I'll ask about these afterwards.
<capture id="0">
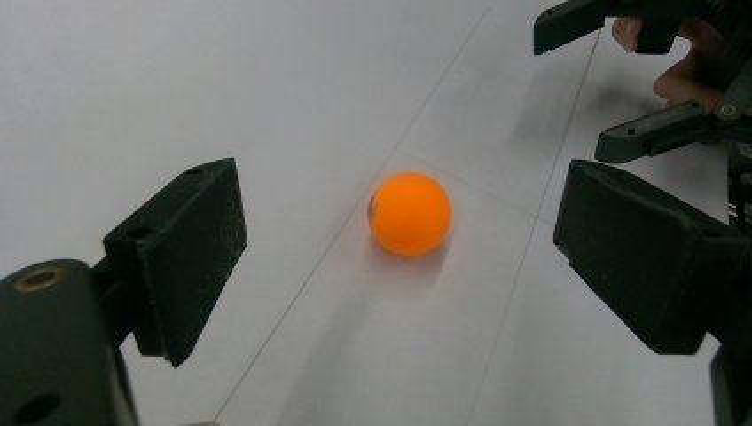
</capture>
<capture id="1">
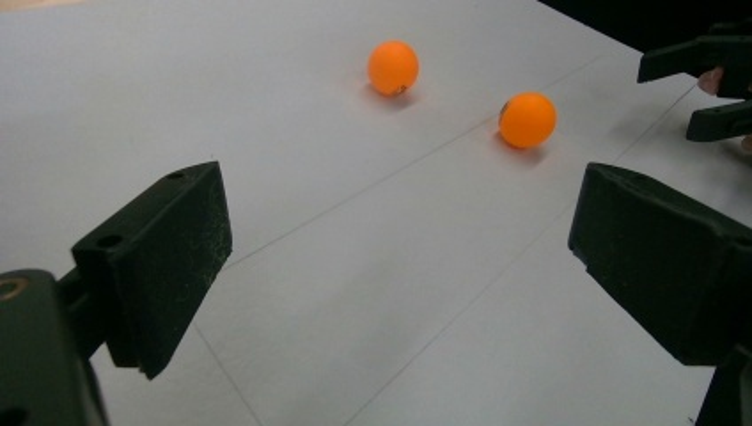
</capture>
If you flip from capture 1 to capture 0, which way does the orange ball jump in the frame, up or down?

down

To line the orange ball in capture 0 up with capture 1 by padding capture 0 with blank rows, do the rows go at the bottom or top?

bottom

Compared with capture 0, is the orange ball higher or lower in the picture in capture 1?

higher

